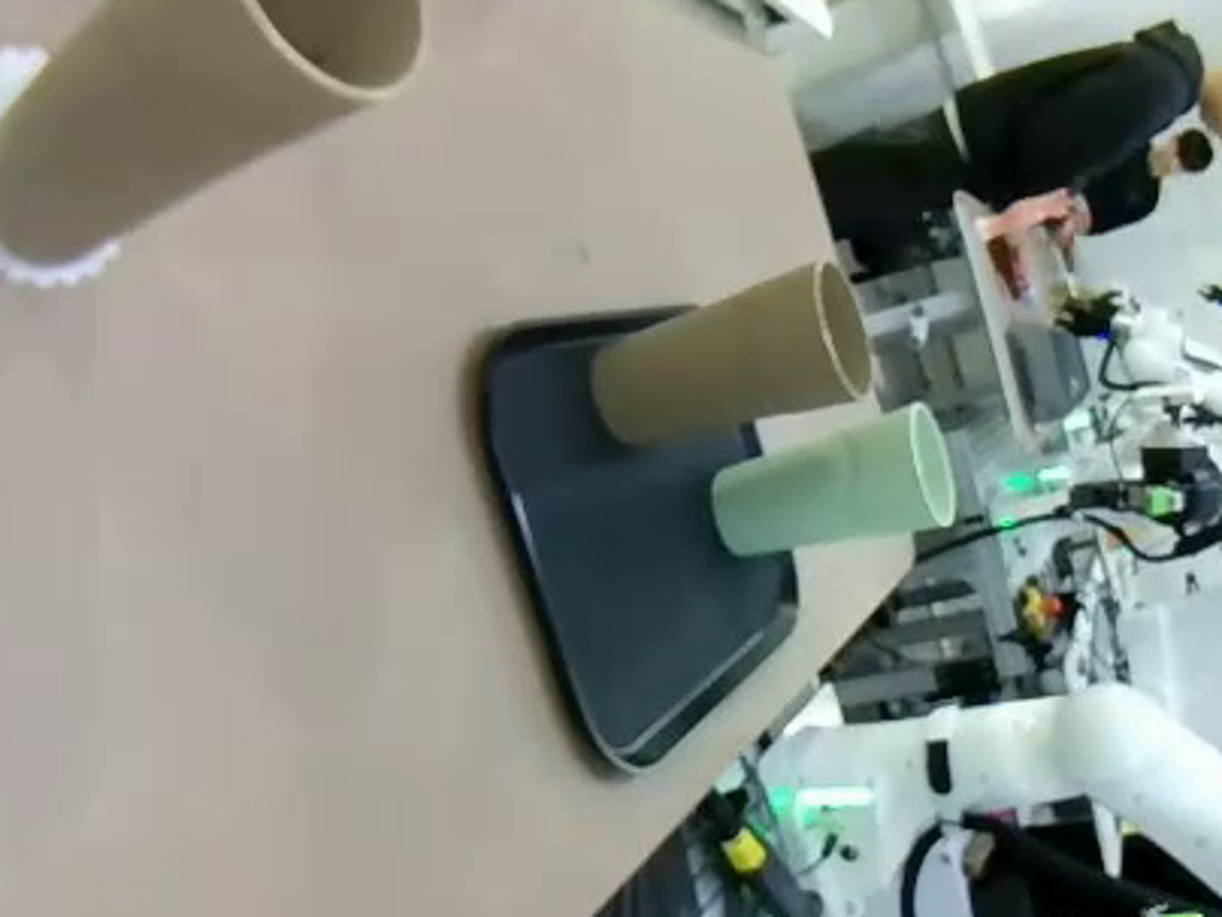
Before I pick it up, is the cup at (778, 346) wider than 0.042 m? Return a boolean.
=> True
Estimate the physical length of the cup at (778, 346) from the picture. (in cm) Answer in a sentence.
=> The physical length of the cup at (778, 346) comes to roughly 16.8 cm.
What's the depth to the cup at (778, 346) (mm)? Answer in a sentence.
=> The camera is separated from the cup at (778, 346) by 607 mm.
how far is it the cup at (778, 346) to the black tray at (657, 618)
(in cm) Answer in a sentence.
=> Taking depth into account, the cup at (778, 346) and the black tray at (657, 618) are 19.1 cm apart.
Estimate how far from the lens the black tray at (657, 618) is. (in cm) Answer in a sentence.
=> From where the picture was taken, the black tray at (657, 618) is about 68.9 cm away.
